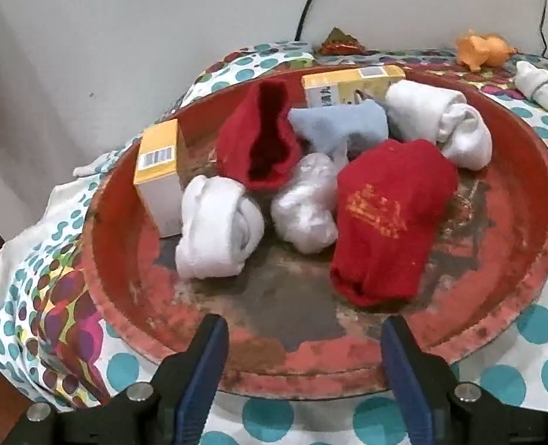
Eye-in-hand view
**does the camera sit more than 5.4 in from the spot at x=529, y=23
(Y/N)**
Y

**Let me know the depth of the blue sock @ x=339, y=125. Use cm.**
Around 22.5 cm.

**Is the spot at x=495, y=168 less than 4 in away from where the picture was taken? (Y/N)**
N

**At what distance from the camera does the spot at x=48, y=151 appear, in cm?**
It's roughly 76.4 cm from the lens.

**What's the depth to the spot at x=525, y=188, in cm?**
18.8 cm.

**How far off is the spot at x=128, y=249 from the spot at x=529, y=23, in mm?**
approx 539 mm

